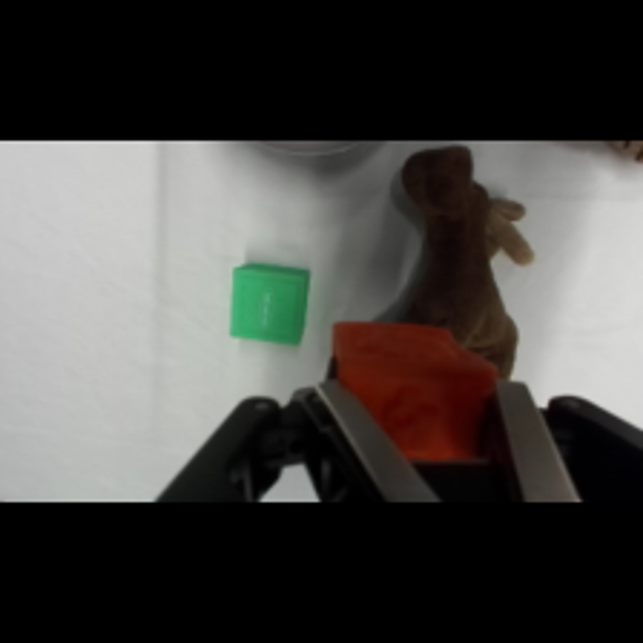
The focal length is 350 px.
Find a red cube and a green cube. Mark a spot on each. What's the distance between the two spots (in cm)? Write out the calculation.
Red cube: pixel (414, 388), depth ≈ 11.2 cm
Green cube: pixel (271, 302), depth ≈ 26.1 cm
Gap across the image ≈ 7.8 cm
Depth gap = 26.1 - 11.2 = 14.9 cm
Distance = √(gap across the image² + depth gap²) = √(7.8² + 14.9²) = 16.8 cm
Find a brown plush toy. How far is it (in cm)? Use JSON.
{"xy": [463, 245], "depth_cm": 24.9}
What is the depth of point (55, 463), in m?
0.357
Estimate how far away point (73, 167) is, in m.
0.292
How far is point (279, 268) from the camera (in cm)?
29.4
